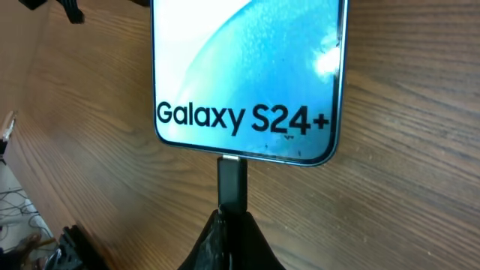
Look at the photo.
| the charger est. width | 0.01 m |
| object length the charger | 0.02 m |
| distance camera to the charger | 0.09 m |
